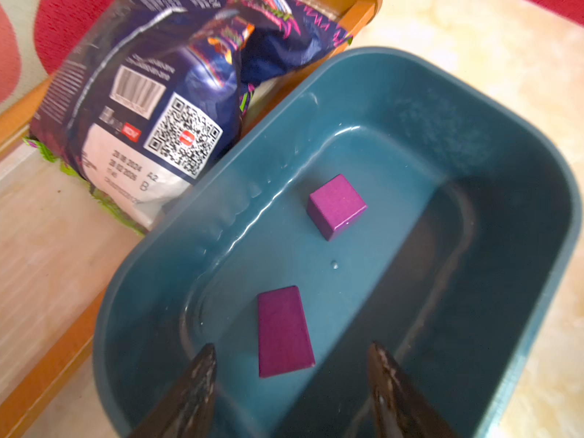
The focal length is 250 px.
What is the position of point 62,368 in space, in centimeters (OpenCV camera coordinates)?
(-13.3, 8.1, 14.3)

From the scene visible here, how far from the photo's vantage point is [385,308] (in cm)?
17.2

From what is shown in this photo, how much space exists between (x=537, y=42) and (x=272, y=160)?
0.310 meters

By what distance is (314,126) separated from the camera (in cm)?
18.2

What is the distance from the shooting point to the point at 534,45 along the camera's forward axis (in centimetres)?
25.1

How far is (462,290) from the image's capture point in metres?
0.164

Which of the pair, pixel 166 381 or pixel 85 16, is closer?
pixel 166 381

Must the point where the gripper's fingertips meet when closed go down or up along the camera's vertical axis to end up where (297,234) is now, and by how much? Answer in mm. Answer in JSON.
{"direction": "up", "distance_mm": 38}

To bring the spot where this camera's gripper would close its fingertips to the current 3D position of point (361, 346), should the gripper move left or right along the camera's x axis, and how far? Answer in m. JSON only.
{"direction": "right", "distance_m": 0.047}

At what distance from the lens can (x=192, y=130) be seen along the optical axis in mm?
132

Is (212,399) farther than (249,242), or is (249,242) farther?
(249,242)

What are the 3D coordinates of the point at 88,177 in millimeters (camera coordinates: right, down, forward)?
(-124, -24, 147)

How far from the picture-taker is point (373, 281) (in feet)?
0.583

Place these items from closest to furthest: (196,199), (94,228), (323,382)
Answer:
(196,199) → (323,382) → (94,228)

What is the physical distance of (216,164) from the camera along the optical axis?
133 millimetres

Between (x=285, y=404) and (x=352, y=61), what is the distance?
20.7 centimetres

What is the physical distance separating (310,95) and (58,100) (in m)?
0.166

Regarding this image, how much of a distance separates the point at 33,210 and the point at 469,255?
0.336 meters

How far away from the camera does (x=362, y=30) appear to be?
0.832 ft

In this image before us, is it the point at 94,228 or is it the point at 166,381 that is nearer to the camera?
the point at 166,381

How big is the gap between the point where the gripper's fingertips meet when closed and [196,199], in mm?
84

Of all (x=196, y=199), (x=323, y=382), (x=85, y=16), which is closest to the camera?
(x=196, y=199)

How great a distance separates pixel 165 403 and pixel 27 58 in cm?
33.1

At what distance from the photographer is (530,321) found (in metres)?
0.112

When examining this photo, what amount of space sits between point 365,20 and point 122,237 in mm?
274

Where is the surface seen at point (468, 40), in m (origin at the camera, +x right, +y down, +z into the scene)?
(0.182, -0.173, 0.252)

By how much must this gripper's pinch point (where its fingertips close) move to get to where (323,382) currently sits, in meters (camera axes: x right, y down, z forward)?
(0.021, 0.048, 0.061)
